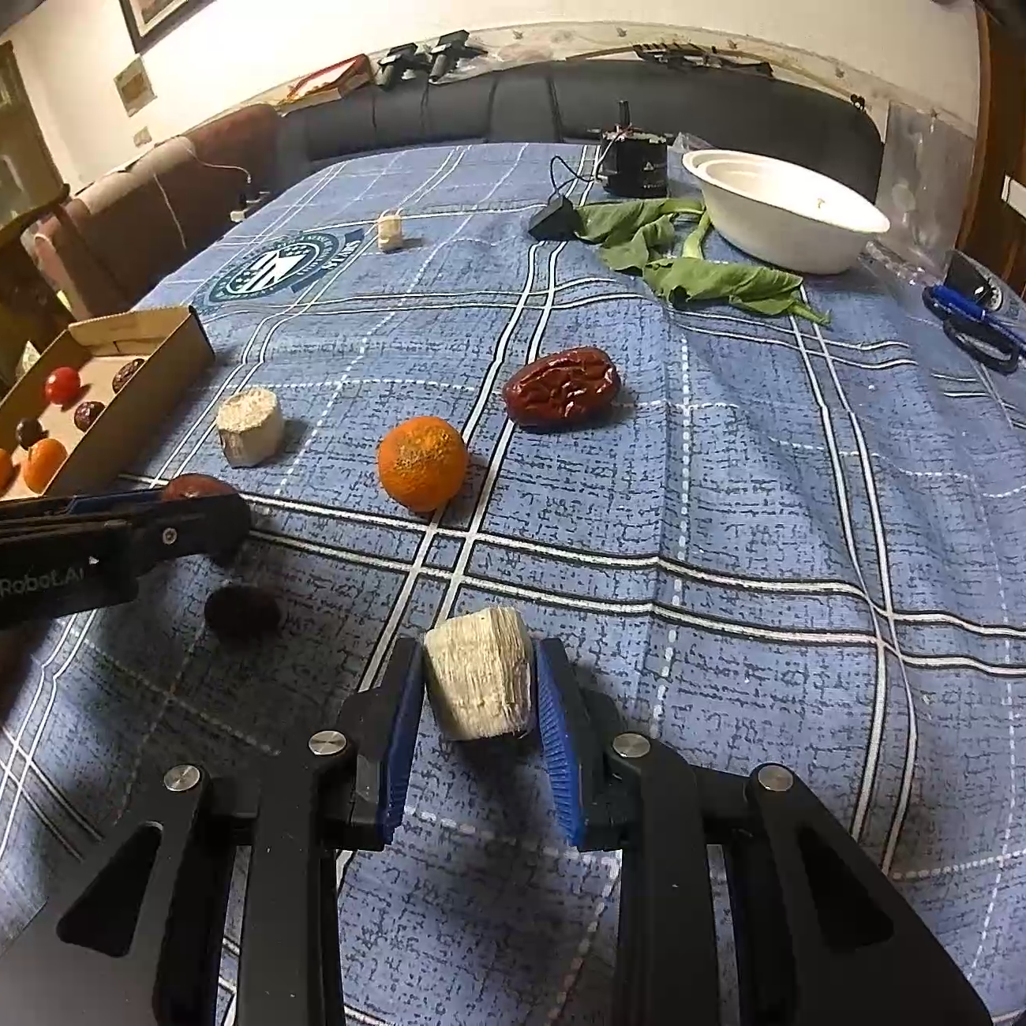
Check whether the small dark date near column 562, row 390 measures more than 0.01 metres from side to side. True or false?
true
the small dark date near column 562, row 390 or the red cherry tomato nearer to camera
the small dark date
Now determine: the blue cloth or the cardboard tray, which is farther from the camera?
the cardboard tray
